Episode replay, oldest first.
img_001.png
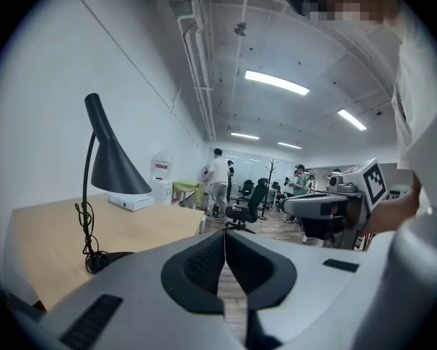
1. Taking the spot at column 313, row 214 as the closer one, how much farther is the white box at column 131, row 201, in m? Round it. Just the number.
0.5
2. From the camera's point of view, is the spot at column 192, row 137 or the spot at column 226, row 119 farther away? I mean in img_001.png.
spot at column 226, row 119
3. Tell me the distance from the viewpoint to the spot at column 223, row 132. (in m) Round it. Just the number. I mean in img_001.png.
5.0
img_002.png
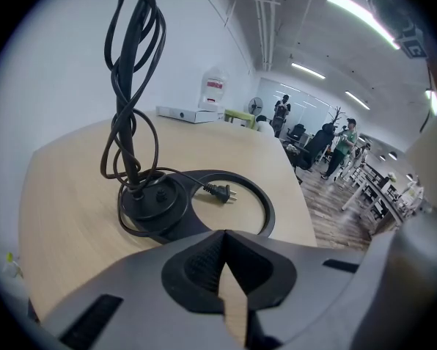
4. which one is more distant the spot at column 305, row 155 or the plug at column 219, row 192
spot at column 305, row 155
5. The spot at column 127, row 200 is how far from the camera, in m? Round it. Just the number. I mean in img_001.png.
0.7
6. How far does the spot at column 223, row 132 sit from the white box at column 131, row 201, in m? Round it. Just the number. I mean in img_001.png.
4.9
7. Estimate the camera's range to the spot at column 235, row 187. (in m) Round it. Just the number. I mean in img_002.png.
0.2
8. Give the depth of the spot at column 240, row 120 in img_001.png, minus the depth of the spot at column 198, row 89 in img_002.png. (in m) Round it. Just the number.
3.5
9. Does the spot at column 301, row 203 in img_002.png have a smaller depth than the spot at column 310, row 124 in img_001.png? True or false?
True
